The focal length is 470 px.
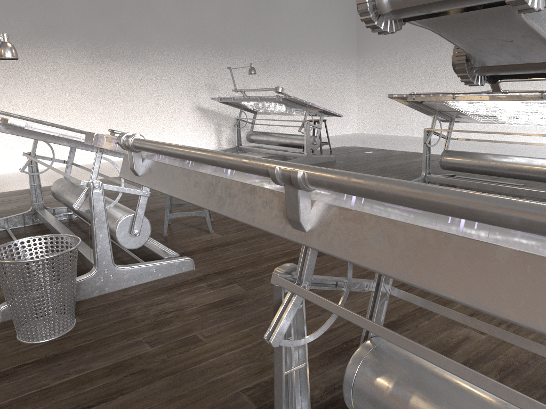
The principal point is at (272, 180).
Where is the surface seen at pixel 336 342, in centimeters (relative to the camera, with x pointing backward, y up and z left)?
(-186, -64, -25)

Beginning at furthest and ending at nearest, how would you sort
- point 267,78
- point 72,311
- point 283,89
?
1. point 267,78
2. point 283,89
3. point 72,311

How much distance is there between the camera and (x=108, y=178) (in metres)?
3.08

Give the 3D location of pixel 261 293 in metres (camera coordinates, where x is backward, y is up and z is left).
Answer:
(-2.33, -0.56, 0.06)

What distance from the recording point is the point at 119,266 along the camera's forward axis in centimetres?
242

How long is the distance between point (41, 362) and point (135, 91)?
20.2ft

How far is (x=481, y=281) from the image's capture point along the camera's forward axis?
27 cm

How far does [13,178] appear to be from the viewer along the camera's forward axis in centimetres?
610

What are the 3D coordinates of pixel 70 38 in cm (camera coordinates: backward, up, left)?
(-678, 203, 291)

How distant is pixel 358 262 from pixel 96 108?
739 centimetres

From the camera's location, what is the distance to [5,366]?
69.6 inches

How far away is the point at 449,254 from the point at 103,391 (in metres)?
1.62

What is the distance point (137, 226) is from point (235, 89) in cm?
438

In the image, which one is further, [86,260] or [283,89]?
[283,89]

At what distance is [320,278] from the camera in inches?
43.0

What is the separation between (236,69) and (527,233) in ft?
27.9

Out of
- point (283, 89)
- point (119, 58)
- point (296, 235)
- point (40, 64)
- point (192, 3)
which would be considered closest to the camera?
point (296, 235)

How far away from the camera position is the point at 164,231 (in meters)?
3.33

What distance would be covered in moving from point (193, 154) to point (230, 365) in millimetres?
1398

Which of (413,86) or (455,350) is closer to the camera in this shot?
(455,350)

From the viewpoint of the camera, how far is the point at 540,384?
155 centimetres

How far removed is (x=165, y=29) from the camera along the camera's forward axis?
7.59 metres

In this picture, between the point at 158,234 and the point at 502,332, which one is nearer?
the point at 502,332
